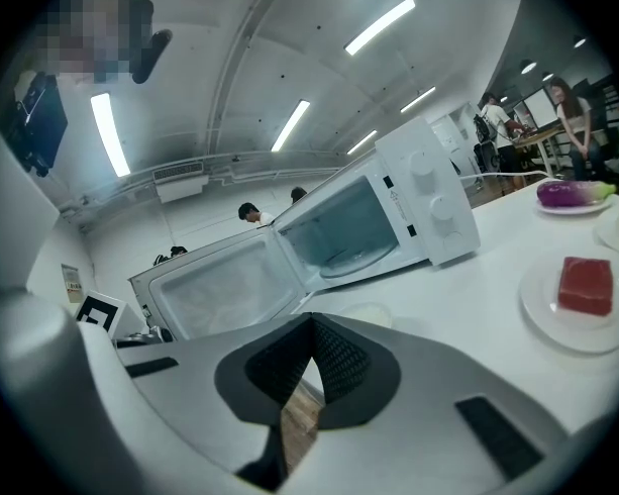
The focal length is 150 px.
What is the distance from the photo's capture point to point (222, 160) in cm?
276.0

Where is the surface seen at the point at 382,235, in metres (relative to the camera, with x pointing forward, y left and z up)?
(0.476, -0.243, 0.038)

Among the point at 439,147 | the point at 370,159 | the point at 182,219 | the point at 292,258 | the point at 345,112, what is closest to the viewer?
the point at 439,147

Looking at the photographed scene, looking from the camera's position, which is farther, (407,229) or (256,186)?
(256,186)

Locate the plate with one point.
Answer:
(371,315)

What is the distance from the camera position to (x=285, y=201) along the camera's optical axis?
4140mm

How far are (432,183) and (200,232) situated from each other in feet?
11.748

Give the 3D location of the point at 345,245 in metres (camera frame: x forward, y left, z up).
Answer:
(0.591, -0.144, 0.006)

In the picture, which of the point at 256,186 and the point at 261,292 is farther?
the point at 256,186

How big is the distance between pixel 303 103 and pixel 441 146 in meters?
2.845

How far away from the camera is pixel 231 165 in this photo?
120.56 inches

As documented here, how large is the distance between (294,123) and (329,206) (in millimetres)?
2795

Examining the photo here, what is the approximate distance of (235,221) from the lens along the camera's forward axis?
10.650 feet

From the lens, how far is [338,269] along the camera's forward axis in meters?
0.391

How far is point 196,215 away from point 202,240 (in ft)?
1.933

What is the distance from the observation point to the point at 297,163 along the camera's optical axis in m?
4.272

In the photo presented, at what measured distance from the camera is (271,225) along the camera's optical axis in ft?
1.388

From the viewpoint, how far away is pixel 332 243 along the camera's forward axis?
619 millimetres
